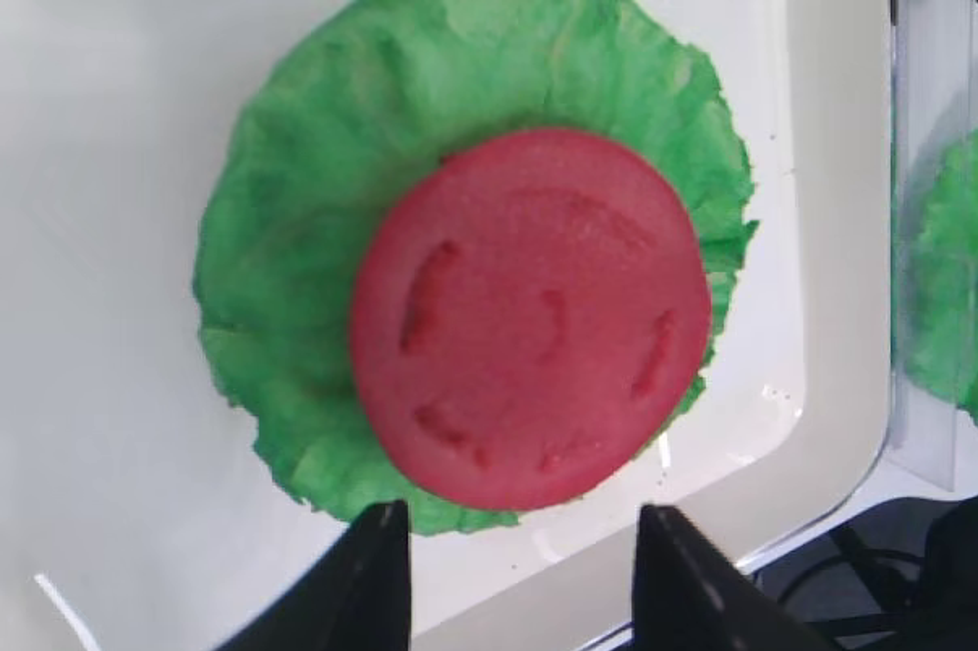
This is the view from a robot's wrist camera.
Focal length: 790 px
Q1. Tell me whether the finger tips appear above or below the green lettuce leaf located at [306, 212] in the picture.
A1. below

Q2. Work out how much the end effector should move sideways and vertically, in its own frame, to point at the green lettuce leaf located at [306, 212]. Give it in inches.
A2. 1.5 in left, 1.6 in up

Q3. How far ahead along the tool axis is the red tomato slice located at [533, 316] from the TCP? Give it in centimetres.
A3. roughly 4.6 cm

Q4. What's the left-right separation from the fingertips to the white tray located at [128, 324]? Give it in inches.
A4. 3.0 in left

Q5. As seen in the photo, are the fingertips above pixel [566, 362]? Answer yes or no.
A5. no

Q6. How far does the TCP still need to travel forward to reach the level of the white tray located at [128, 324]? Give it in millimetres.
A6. roughly 46 mm

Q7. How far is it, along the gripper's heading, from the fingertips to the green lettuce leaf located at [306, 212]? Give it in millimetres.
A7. roughly 40 mm

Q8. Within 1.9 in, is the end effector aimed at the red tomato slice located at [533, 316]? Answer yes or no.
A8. yes

